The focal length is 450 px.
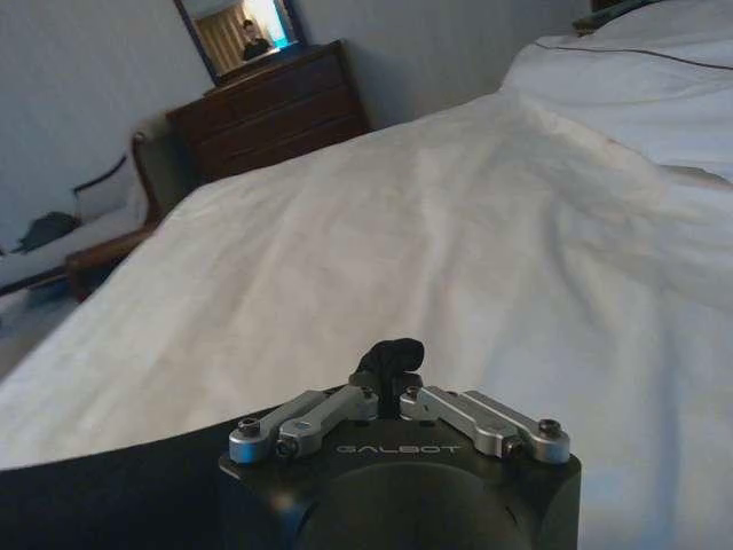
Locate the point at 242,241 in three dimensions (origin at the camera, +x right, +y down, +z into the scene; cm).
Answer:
(-22.6, -6.9, 85.5)

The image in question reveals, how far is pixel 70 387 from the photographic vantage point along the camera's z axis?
61.3 cm

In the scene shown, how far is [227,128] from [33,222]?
1846mm

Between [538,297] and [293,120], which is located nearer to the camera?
[538,297]

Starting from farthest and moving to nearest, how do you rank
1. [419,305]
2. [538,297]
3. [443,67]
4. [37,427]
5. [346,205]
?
[443,67], [346,205], [37,427], [419,305], [538,297]

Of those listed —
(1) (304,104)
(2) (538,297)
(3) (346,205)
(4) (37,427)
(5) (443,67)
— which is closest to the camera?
(2) (538,297)

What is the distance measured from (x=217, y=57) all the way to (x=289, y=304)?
9.747 ft

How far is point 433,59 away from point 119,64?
2.15m

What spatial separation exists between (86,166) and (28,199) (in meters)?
0.61

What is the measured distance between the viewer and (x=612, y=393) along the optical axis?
31.5 cm

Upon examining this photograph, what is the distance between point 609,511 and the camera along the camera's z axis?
0.26 m

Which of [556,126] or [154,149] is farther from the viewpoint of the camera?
[154,149]

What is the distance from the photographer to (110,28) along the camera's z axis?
2.95m

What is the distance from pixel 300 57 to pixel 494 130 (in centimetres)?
203.5

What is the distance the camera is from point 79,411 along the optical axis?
1.796 ft

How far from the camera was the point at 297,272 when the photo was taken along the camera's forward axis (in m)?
0.67

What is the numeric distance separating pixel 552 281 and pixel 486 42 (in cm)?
305.4

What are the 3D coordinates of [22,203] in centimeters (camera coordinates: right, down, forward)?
(-270.2, -59.2, 354.9)

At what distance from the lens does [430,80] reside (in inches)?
121.44

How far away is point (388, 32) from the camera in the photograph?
2947mm

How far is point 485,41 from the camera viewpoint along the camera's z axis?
2.96 m

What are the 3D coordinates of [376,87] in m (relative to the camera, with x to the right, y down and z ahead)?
(0.107, -1.321, 3.109)
